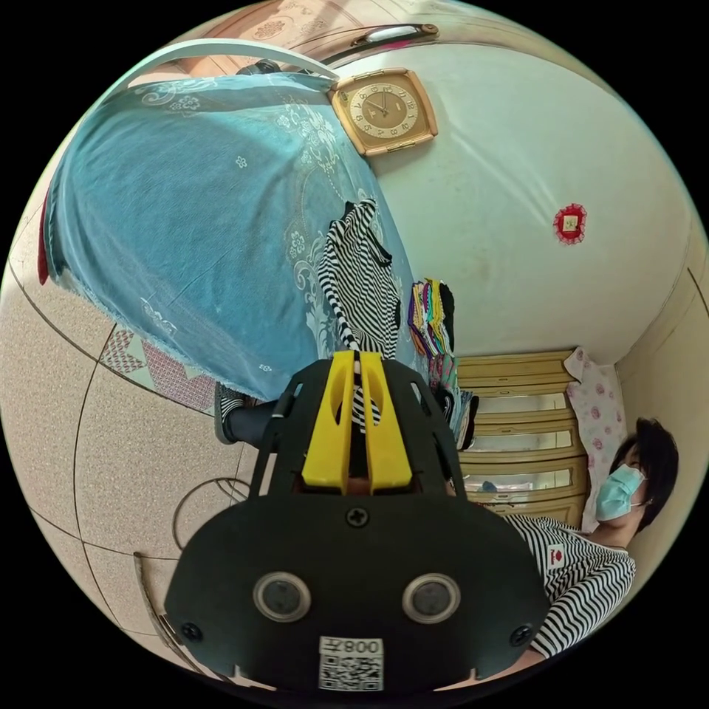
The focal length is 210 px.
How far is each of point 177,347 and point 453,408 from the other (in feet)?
4.92

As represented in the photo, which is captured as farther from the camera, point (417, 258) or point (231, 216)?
point (417, 258)

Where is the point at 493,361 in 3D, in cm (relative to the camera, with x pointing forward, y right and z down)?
(203.7, 152.2, 1.1)

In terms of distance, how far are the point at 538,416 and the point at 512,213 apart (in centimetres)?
190.0

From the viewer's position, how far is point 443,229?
1043 mm

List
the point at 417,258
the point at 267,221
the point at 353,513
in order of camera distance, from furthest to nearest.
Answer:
the point at 417,258
the point at 267,221
the point at 353,513

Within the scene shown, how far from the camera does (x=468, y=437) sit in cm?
122.0

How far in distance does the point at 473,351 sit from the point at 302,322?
226.5 centimetres

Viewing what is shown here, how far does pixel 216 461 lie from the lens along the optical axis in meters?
0.72

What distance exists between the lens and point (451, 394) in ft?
4.56

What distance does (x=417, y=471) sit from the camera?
0.06 meters

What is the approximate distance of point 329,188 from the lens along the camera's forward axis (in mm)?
460

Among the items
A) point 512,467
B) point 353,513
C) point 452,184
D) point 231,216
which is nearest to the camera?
point 353,513

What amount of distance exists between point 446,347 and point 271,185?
3.955 ft

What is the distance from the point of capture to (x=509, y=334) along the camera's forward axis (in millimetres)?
1761

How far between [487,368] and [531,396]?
1.958 ft

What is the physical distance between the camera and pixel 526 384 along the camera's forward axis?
177.6cm

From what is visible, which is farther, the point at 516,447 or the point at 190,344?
the point at 516,447

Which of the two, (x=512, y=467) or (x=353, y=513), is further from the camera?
(x=512, y=467)

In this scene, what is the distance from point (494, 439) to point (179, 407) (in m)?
2.43

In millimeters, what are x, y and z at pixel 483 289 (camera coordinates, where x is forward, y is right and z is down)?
(1384, 972, -547)

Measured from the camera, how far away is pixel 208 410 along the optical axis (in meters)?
0.72

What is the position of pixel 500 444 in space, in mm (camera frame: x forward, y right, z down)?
(1685, 1422, 833)
